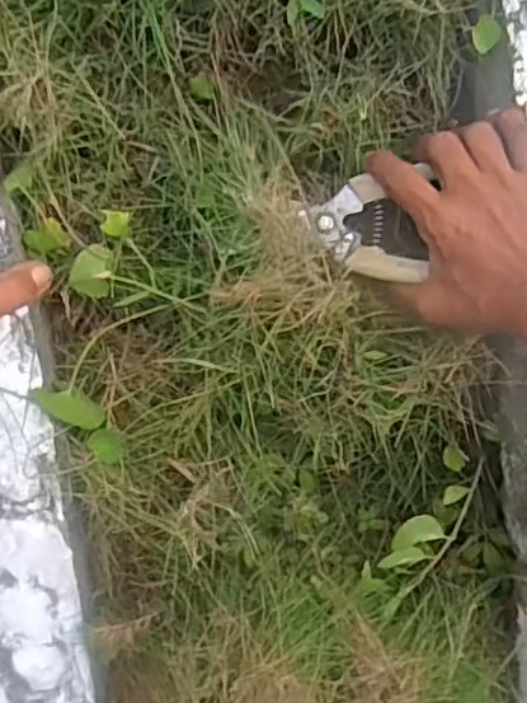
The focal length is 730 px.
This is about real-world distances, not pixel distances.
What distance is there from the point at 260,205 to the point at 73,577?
0.262 metres

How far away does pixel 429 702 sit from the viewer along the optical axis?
42.7 cm

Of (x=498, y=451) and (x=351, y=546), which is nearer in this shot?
(x=498, y=451)

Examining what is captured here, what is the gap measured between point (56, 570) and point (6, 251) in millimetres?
199

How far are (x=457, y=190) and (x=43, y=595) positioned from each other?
1.153 feet

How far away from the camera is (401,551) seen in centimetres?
48.4

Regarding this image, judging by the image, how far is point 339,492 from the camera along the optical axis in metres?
0.544

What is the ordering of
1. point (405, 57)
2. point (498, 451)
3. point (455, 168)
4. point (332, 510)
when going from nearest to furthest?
point (455, 168) → point (405, 57) → point (498, 451) → point (332, 510)

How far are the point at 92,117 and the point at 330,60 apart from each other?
0.149m

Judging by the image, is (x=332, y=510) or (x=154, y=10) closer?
(x=154, y=10)

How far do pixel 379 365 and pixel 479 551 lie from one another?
0.194m

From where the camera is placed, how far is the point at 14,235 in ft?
1.421

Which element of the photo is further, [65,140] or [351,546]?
[351,546]

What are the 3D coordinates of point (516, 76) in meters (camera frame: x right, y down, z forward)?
(0.147, -0.159, 0.421)

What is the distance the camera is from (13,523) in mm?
448

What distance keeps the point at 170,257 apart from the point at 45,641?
0.849 ft

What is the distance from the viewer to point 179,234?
0.466m

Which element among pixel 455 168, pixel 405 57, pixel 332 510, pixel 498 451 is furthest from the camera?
pixel 332 510

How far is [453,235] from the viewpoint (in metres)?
0.393

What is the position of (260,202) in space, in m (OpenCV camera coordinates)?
(-0.001, -0.091, 0.447)

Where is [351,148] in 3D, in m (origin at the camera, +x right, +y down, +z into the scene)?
(0.055, -0.127, 0.455)

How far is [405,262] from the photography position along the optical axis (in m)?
0.439

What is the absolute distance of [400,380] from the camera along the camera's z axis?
1.463 feet
